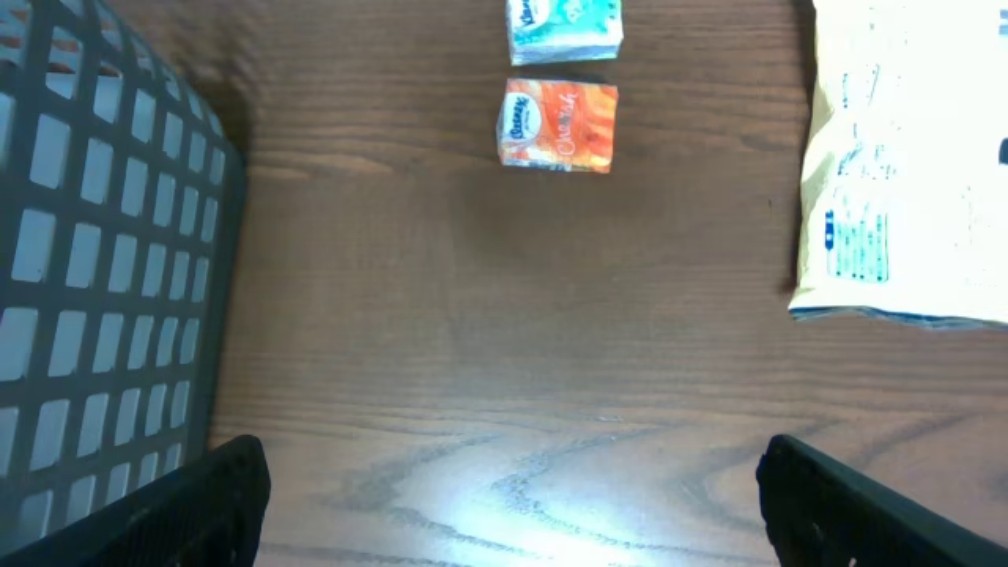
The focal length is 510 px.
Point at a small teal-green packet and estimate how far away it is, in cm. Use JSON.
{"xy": [561, 30], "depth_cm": 33.3}
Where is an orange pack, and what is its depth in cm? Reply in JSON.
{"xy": [558, 112], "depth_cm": 32.9}
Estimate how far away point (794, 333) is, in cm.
33.1
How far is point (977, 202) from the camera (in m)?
0.317
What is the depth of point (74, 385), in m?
0.210
